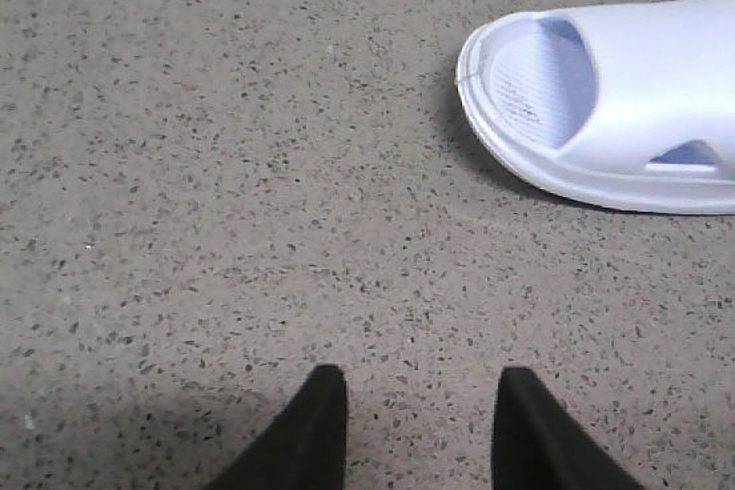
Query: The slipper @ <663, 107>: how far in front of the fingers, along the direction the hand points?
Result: 15.1 centimeters.
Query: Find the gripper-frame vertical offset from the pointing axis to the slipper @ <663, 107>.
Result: Up: 2.7 centimeters.
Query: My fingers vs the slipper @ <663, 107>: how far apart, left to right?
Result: Right: 9.2 centimeters.
